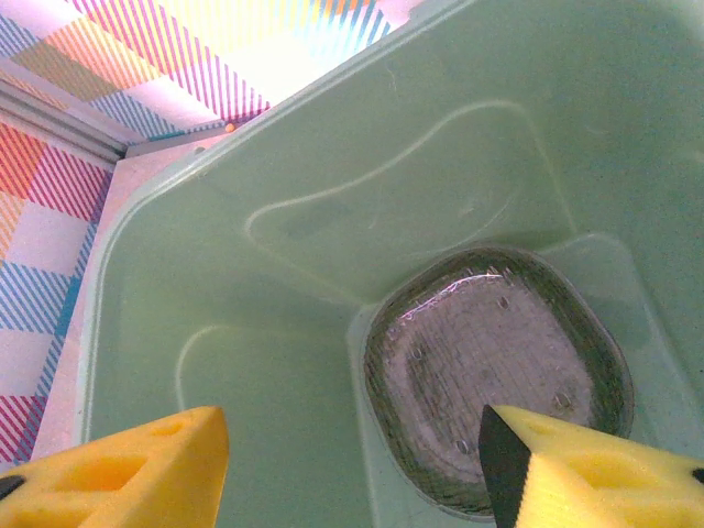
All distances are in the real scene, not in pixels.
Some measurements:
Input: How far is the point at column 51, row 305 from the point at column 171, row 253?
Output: 528 millimeters.
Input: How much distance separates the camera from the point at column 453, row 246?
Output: 267 millimeters.
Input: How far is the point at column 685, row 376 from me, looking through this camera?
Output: 226 millimeters.
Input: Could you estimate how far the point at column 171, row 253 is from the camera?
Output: 223 millimeters.
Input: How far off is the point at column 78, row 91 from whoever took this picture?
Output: 534 millimeters.
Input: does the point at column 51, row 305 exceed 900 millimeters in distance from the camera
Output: No.
